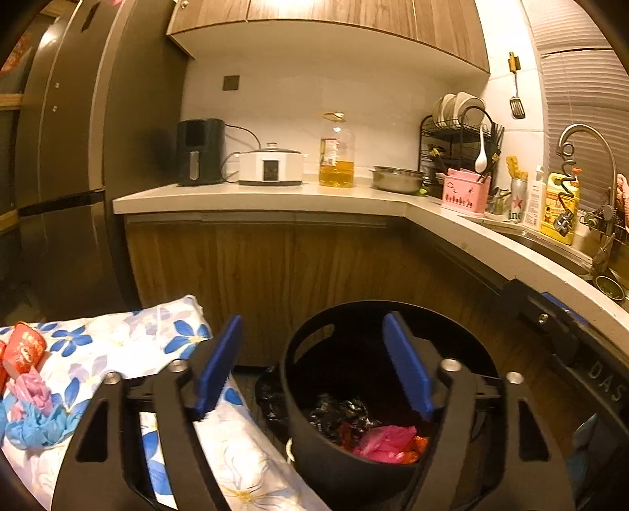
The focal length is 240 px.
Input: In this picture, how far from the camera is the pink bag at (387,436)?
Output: about 251 millimeters
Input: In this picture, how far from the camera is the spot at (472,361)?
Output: about 220 millimeters
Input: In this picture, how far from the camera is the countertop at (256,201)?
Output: about 669 millimeters
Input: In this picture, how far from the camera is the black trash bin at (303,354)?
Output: about 271 millimeters
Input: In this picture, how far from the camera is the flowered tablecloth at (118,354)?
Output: about 252 millimeters
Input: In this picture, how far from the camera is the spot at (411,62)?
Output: about 878 millimeters
